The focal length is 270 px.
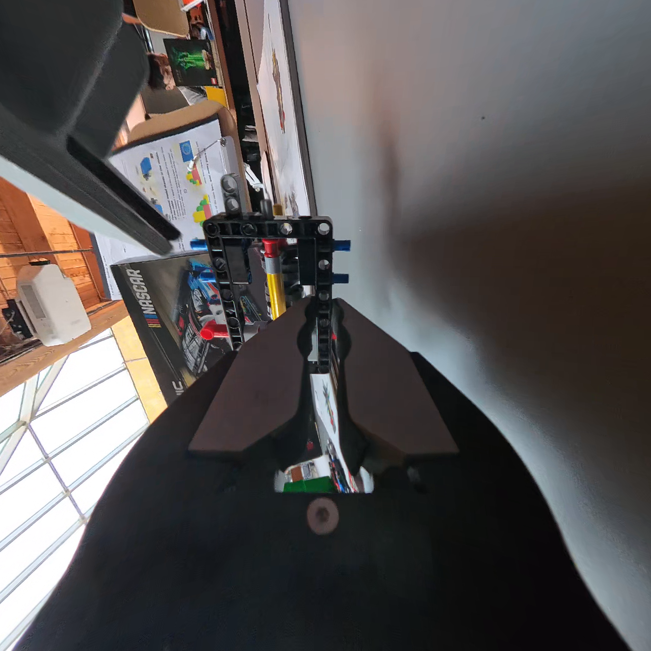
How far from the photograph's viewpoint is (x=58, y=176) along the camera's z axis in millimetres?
76

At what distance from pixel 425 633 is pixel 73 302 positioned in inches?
150.11

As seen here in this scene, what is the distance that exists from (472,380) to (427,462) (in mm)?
47

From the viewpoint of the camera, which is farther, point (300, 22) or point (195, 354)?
point (195, 354)

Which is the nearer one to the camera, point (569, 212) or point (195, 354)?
point (569, 212)

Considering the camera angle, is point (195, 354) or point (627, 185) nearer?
point (627, 185)

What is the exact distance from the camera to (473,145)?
78mm

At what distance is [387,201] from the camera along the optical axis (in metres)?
0.13

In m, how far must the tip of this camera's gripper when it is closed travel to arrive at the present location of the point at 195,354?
0.40

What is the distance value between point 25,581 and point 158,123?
7.11m

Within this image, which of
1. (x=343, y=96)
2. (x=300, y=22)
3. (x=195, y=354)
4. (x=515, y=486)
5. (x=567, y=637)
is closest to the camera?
(x=567, y=637)

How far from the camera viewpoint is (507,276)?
7.6 cm

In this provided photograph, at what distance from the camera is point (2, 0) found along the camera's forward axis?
0.06 metres

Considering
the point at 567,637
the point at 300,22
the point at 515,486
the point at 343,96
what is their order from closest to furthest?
1. the point at 567,637
2. the point at 515,486
3. the point at 343,96
4. the point at 300,22

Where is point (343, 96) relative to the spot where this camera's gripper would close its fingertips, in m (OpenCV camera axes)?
(0.010, -0.114, 0.001)

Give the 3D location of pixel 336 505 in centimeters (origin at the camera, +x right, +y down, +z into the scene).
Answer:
(0.2, 3.4, 5.2)

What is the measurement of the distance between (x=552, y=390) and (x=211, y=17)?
2.08 meters

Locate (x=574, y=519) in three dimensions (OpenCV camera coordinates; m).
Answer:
(0.064, 0.050, 0.070)

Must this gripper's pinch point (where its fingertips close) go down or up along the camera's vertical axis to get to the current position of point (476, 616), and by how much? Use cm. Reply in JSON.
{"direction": "down", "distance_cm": 5.7}

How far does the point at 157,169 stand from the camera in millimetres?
518

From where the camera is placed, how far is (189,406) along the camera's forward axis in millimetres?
75

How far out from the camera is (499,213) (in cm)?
7.5

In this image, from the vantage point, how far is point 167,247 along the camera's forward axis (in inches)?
4.05

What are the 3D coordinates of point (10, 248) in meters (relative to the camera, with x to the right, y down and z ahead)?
(-3.776, -0.919, 3.269)

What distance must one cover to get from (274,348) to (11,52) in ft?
0.33

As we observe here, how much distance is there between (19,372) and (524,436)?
11.904ft

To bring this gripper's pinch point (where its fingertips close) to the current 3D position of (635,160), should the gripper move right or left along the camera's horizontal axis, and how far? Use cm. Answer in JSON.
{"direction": "right", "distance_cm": 5.4}
